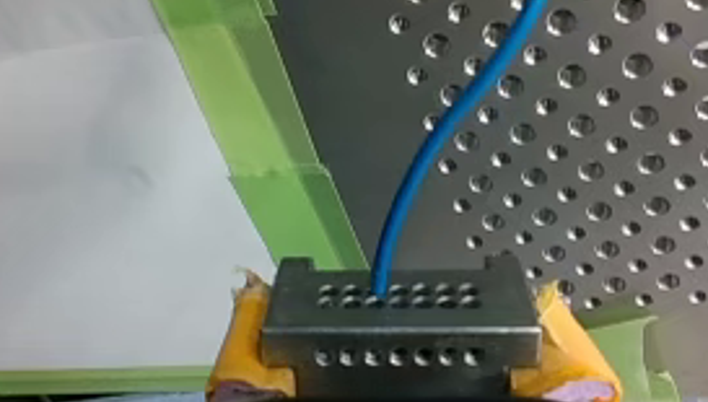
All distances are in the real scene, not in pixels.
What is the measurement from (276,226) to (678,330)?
175 mm

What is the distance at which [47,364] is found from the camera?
471mm

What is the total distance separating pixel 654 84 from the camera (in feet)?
0.814

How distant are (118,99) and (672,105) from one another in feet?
0.673

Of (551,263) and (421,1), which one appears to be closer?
(421,1)

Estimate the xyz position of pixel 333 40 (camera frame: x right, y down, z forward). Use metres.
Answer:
(-0.007, -0.054, 0.265)

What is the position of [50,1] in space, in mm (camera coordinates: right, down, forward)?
(-109, -72, 287)

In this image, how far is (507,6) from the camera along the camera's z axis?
0.241m

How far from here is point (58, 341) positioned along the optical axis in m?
0.450

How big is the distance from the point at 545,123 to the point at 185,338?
238 mm

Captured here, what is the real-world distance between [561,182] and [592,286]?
2.23 inches

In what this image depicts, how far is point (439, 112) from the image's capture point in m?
0.275

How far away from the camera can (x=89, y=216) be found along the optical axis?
366 mm

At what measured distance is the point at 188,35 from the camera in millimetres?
278

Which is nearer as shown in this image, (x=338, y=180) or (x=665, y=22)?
(x=665, y=22)

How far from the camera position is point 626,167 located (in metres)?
0.272

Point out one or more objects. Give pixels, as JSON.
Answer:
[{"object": "blue cable", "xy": [455, 120]}]

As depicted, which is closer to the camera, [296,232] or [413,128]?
[413,128]
